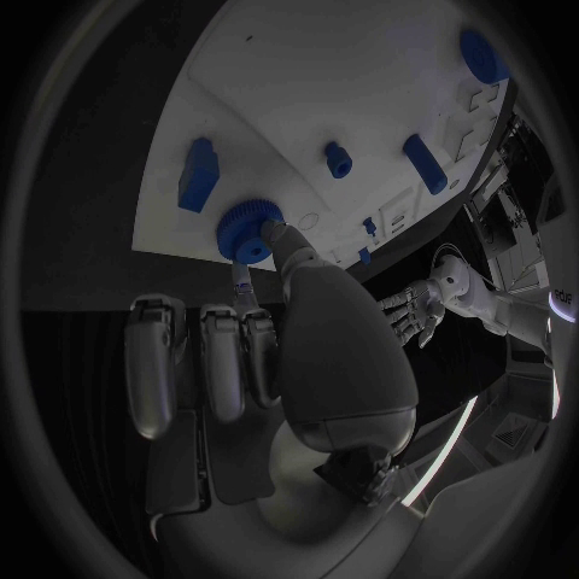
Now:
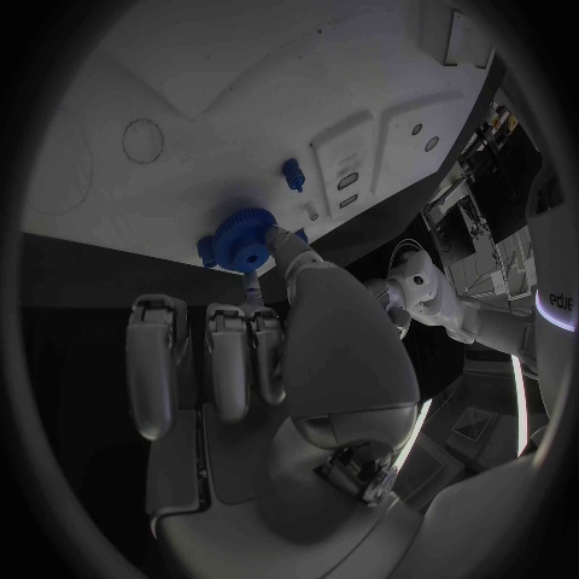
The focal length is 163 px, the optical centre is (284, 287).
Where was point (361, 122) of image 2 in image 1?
[407, 195]
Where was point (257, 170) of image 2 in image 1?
[351, 225]
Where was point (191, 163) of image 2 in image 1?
[324, 227]
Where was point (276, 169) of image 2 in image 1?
[360, 223]
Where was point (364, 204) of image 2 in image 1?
[408, 225]
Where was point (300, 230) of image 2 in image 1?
[365, 249]
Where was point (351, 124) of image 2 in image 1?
[401, 197]
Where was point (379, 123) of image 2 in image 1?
[417, 189]
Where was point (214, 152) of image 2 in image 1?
[335, 222]
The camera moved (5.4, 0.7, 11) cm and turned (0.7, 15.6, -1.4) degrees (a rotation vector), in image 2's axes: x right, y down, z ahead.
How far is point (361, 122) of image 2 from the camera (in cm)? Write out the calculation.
Same point in image 1: (407, 195)
Lens distortion: too large to triangulate
Depth ≈ 8.8 cm
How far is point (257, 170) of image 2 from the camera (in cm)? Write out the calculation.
Same point in image 1: (351, 225)
Lens distortion: too large to triangulate
Depth ≈ 10.8 cm
